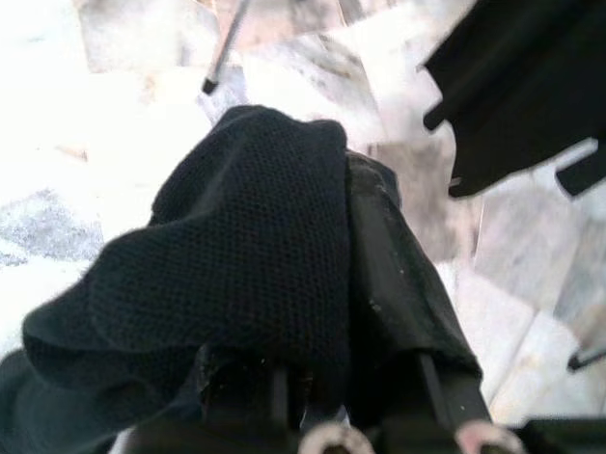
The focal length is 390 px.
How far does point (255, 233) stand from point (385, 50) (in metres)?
1.098

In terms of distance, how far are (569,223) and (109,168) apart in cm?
110.6

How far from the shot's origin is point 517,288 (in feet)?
3.023

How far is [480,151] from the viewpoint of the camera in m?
0.735

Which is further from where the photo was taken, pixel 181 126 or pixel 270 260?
pixel 181 126

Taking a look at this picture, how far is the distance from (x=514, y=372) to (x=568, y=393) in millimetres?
137

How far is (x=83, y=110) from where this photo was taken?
0.812 m

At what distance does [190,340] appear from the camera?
0.061 meters

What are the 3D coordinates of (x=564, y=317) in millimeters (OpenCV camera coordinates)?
(623, 216, 925)

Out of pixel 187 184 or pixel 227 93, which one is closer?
pixel 187 184

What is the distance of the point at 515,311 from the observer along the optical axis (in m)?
0.906

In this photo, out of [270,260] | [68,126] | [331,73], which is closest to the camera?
[270,260]

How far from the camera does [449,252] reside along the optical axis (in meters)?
0.909

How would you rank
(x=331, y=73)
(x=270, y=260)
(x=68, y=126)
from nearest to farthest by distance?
(x=270, y=260) < (x=68, y=126) < (x=331, y=73)

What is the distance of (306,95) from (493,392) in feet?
2.617

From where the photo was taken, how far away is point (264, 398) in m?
0.064

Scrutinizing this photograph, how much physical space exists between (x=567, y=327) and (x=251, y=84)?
37.19 inches

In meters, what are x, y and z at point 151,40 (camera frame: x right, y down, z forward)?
(-0.346, -0.427, 0.887)

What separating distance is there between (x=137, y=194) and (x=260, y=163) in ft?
2.620

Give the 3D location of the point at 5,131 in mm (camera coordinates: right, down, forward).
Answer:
(-588, -189, 769)

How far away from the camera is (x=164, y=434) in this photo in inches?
2.07

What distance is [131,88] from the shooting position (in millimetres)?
847

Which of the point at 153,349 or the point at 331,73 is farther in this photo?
the point at 331,73
